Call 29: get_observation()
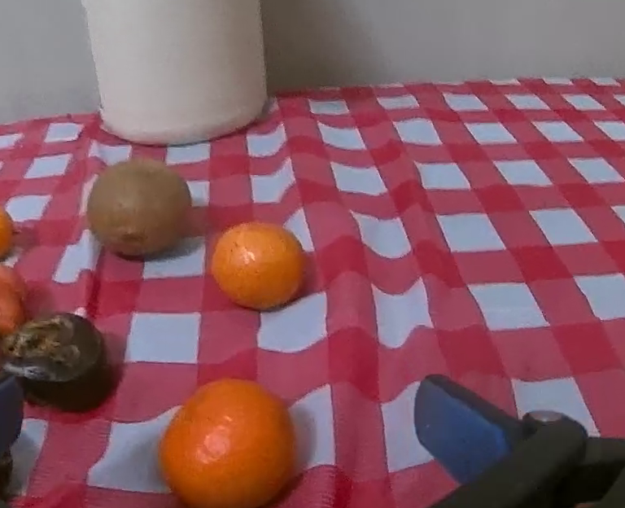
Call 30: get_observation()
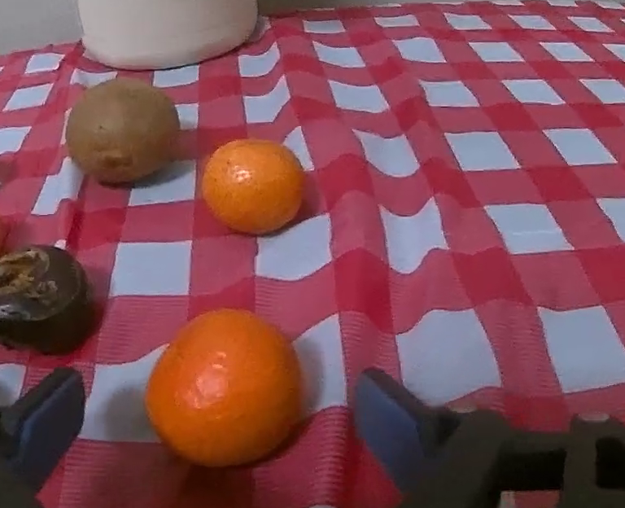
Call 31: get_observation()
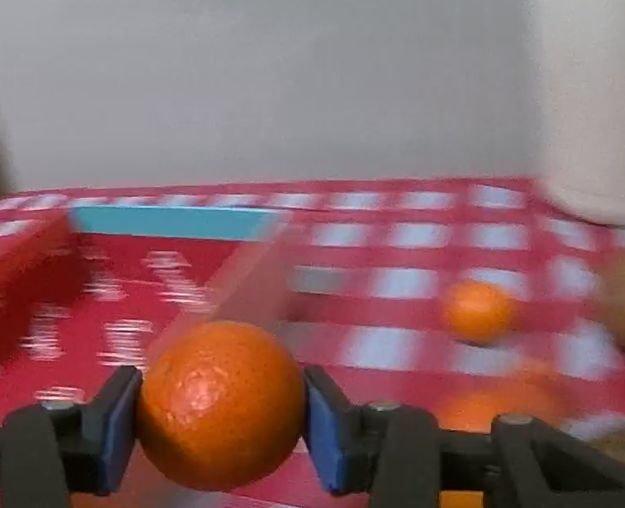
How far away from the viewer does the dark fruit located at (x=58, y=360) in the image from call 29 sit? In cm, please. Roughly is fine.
20
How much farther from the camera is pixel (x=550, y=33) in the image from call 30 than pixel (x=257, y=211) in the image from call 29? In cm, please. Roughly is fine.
8
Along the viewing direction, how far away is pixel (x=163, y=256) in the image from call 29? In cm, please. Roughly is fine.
29
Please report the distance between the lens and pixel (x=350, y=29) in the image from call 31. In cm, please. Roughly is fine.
50
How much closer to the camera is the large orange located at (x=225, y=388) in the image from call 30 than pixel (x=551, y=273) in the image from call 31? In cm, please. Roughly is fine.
20
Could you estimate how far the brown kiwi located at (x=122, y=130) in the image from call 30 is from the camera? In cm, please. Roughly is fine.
24
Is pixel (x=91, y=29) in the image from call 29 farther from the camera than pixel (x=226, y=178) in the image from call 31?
No
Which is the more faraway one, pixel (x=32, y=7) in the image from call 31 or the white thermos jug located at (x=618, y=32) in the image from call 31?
pixel (x=32, y=7) in the image from call 31
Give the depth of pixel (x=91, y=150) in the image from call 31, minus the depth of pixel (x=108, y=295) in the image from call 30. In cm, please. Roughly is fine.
43
